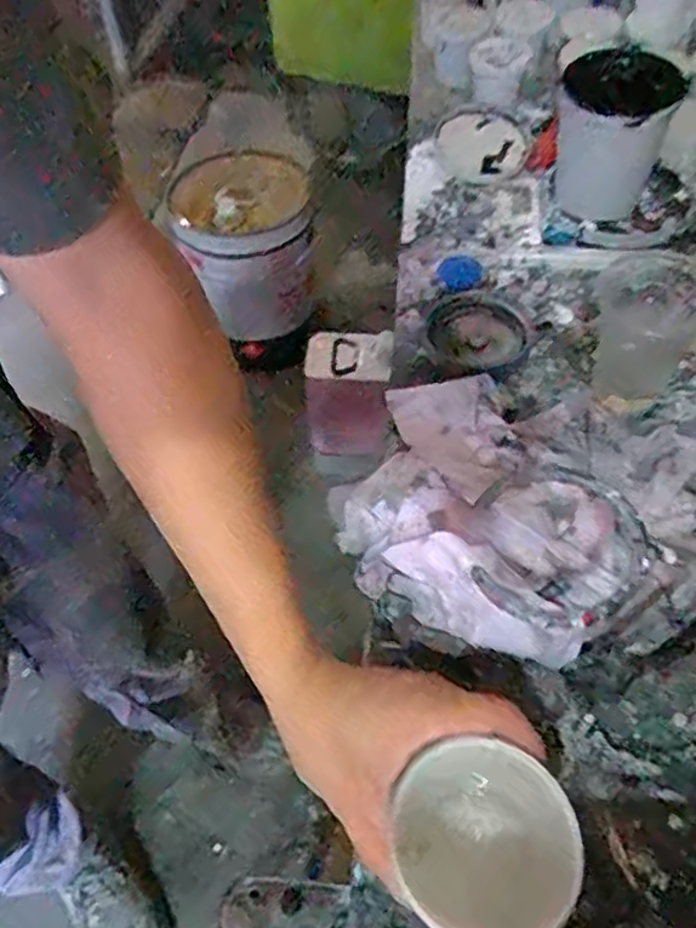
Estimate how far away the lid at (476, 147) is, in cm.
85.8
